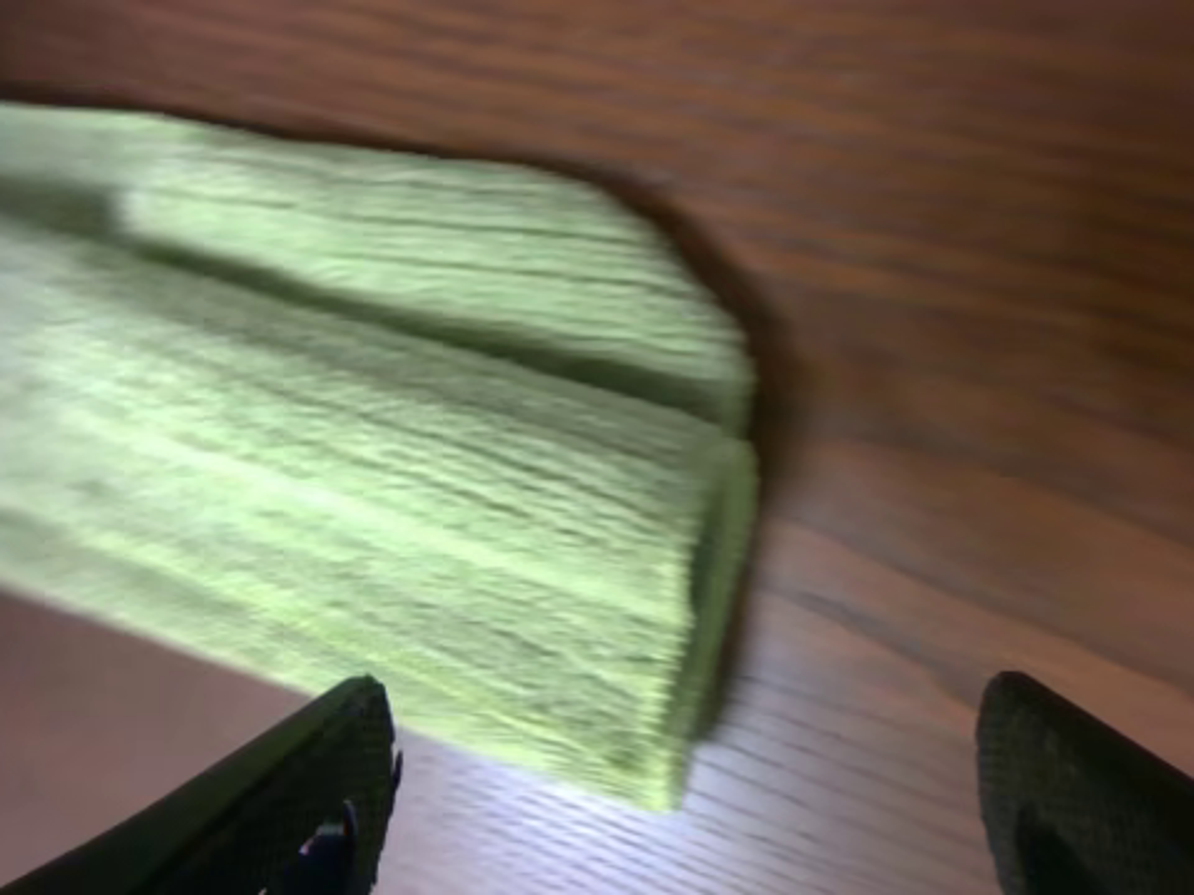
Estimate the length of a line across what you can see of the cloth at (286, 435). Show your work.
Actual size ≈ 12.9 cm
Edge pixels: (226, 661), (362, 150)
Size in the image = sqrt((362 - 226)^2 + (661 - 150)^2) = 529 px
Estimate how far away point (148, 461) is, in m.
0.189
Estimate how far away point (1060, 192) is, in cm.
13.9
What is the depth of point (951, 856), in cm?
15.8
